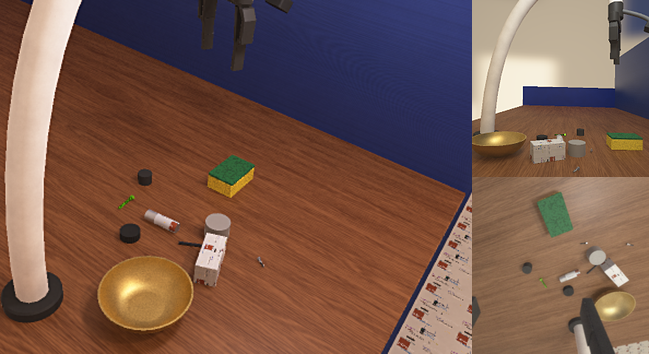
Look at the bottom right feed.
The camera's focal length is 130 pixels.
Are my finger tips less than 42 cm off from the cap at x=527, y=268? Answer yes or no.
Yes.

Move the jaws to point at the sponge at x=555, y=214: how far each way?
3.4 cm to the right, 3.6 cm up.

Along the gripper's pointing direction, how far is the fingertip plane from the sponge at x=555, y=214?
Roughly 24.4 cm.

What direction, left or right, puts the gripper in line with the box at x=614, y=272?
Right.

gripper pushed 65 cm where it points... still short of the driver bit? Answer yes or no.
No.

